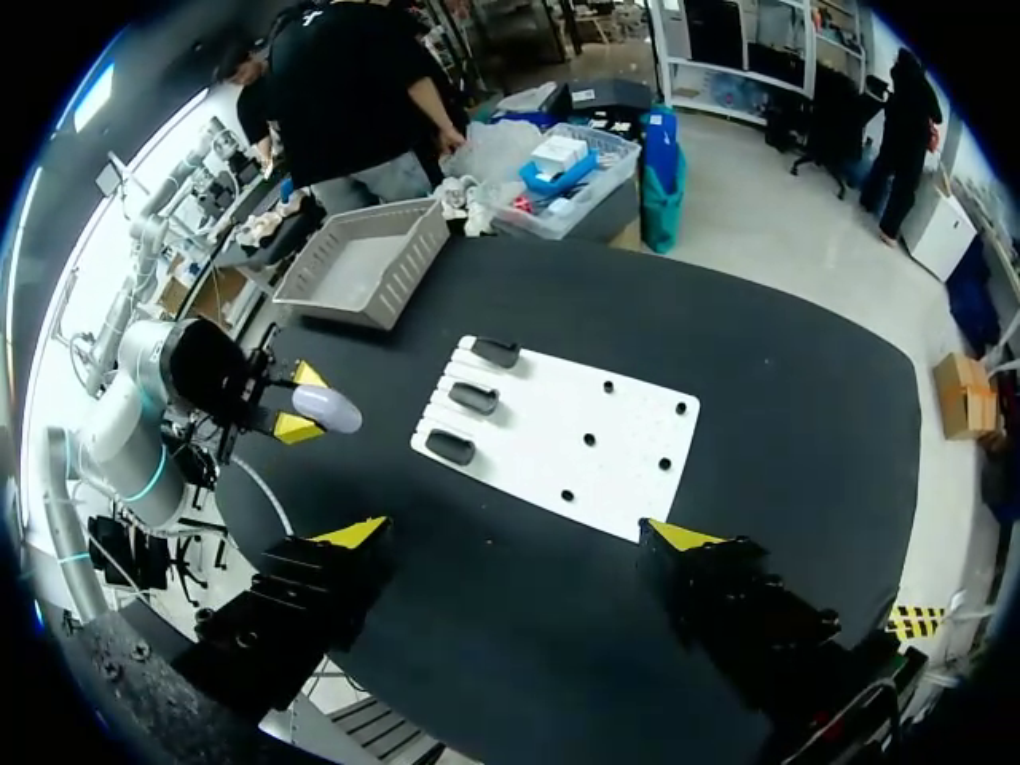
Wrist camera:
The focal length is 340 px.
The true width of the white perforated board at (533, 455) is 15.8 cm.
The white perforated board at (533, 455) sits 34.7 cm from the camera.
